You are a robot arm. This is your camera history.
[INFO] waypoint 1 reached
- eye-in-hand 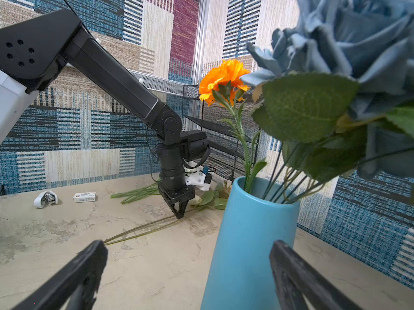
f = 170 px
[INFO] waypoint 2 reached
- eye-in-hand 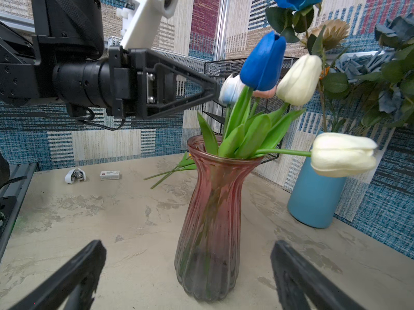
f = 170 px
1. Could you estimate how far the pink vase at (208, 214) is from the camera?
approximately 23.1 centimetres
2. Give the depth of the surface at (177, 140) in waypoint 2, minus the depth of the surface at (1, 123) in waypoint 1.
65.4 centimetres
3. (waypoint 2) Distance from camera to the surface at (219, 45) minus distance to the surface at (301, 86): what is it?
approximately 64.9 centimetres
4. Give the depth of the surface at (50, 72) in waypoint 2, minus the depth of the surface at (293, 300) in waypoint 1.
10.1 centimetres
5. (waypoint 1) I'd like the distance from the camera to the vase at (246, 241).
approximately 18.9 centimetres
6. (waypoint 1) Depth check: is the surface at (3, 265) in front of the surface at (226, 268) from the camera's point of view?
no
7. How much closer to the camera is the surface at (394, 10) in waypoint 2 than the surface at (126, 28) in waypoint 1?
19.6 centimetres
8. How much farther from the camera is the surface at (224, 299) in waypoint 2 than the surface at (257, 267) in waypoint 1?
8.4 centimetres
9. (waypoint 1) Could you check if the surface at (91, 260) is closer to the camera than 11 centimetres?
yes
